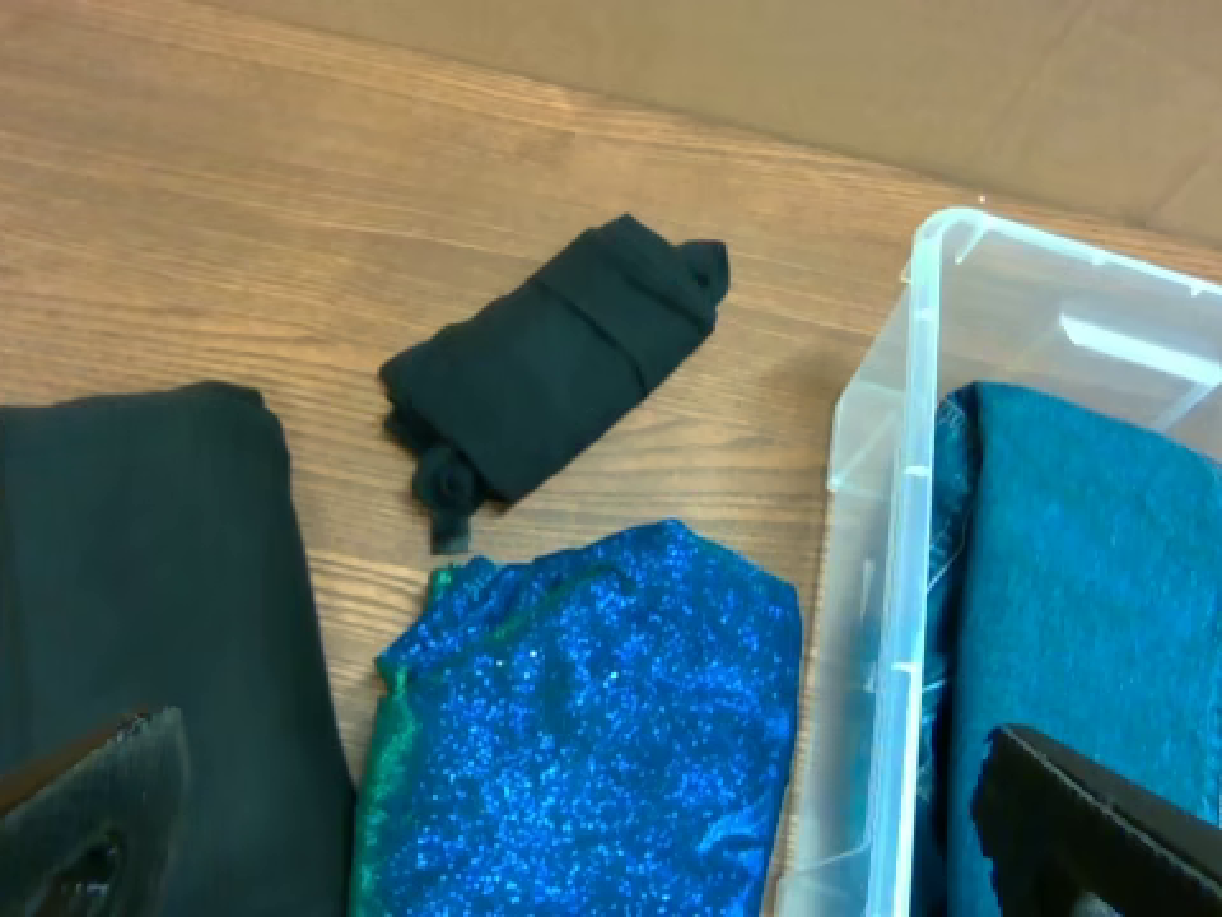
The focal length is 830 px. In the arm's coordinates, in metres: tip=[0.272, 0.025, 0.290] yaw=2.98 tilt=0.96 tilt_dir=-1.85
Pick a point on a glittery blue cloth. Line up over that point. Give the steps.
Glittery blue cloth: at (579, 762)
Where the gripper would land: (472, 852)
Error right in the image ≈ 0.038 m
Error up in the image ≈ 0.032 m
Image right, in the arm's axes = (cos(yaw), sin(yaw)) = (cos(2.98), sin(2.98)) = (-0.987, 0.161)
Image up, in the arm's axes = (-sin(yaw), cos(yaw)) = (-0.161, -0.987)
Move = error right × image right + error up × image up = 0.038 × (-0.987, 0.161) + 0.032 × (-0.161, -0.987) = (-0.043, -0.025) m
Target = tip + move = (0.272, 0.025) + (-0.043, -0.025) = (0.229, 0.000) m
Length of the move = √((-0.043)² + (-0.025)²) = 0.050 m
Lined up before moving (within 0.02 m)? 0.050 ≥ 0.02, so no
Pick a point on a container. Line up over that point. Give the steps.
Container: at (1037, 309)
Where the gripper would land: (472, 852)
Error right in the image ≈ 0.267 m
Error up in the image ≈ 0.252 m
Image right, in the arm's axes = (cos(yaw), sin(yaw)) = (cos(2.98), sin(2.98)) = (-0.987, 0.161)
Image up, in the arm's axes = (-sin(yaw), cos(yaw)) = (-0.161, -0.987)
Move = error right × image right + error up × image up = 0.267 × (-0.987, 0.161) + 0.252 × (-0.161, -0.987) = (-0.304, -0.206) m
Target = tip + move = (0.272, 0.025) + (-0.304, -0.206) = (-0.032, -0.181) m
Length of the move = √((-0.304)² + (-0.206)²) = 0.367 m
Lined up before moving (within 0.02 m)? 0.367 ≥ 0.02, so no
